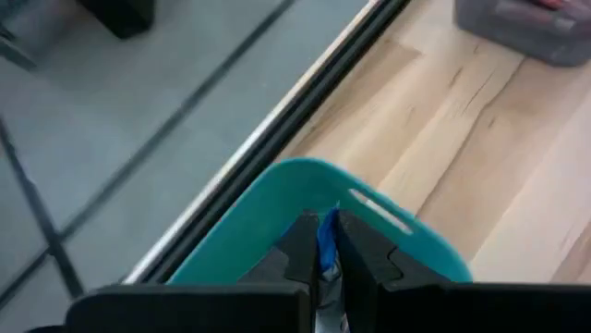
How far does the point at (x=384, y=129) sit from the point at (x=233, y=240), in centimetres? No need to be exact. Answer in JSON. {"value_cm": 17}
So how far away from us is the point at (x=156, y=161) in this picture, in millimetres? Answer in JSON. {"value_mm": 1439}
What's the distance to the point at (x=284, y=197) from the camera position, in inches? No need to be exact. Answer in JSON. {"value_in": 9}
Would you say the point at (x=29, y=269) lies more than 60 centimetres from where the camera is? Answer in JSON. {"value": true}
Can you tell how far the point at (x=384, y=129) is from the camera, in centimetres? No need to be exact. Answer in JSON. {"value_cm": 28}
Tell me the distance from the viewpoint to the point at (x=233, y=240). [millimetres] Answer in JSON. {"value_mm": 212}
